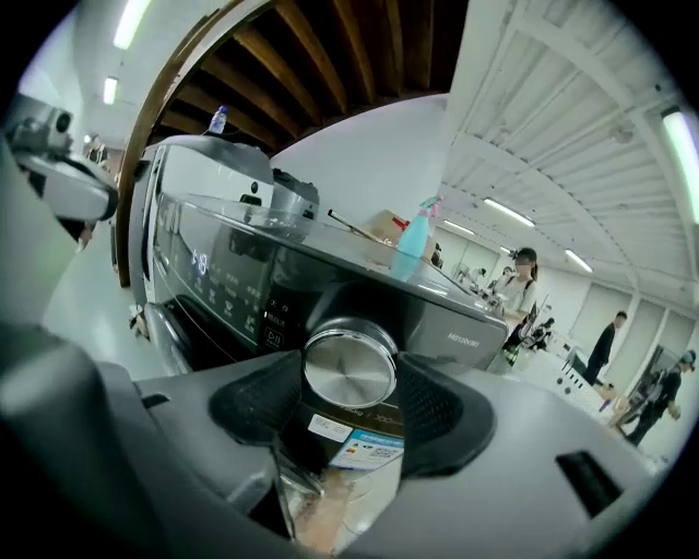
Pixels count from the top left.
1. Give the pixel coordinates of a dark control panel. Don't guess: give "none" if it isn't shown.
(220, 273)
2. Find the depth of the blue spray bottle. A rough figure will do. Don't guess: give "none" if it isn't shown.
~19 inches
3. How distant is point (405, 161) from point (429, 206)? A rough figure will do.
~51 inches
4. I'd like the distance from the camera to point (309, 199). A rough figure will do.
~47 inches
